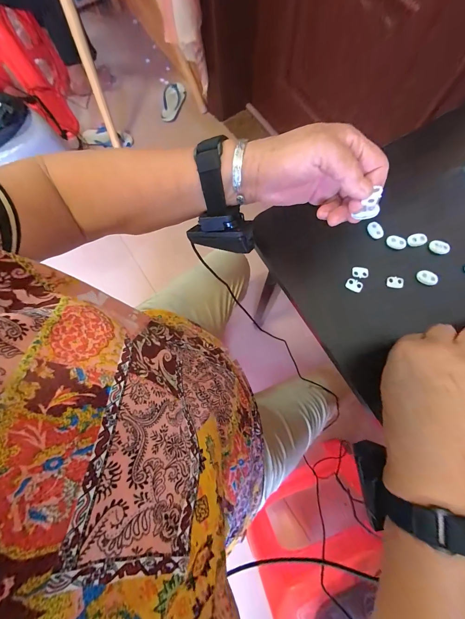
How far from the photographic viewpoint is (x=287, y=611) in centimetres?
46.5

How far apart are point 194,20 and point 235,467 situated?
1.35 metres

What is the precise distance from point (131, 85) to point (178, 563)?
1.91m

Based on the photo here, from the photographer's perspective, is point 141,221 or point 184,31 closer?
point 141,221

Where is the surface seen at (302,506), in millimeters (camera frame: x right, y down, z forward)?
(217, 615, 849)

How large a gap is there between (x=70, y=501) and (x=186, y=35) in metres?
1.36

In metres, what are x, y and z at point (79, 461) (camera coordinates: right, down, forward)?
(-0.096, 0.095, 0.171)

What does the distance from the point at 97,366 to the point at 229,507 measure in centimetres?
23.0

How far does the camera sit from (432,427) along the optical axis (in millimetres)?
199

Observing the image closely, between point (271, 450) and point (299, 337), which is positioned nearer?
point (271, 450)

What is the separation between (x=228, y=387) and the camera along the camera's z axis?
1.176 feet

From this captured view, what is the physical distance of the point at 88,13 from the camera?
1.61m

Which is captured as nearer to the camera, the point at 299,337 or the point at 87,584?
the point at 87,584

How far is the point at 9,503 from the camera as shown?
0.14 meters

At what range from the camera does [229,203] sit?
0.27m

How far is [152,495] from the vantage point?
179mm

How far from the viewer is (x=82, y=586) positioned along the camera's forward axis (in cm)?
13.1

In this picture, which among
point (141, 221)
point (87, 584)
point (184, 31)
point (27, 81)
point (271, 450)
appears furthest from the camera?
point (27, 81)

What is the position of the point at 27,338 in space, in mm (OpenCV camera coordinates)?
(-143, 20, 190)

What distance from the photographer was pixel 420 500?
19.6 cm

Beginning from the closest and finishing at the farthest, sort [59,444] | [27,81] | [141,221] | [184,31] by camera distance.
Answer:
[59,444] < [141,221] < [184,31] < [27,81]

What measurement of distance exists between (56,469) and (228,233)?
226mm

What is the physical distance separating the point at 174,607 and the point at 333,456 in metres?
0.79
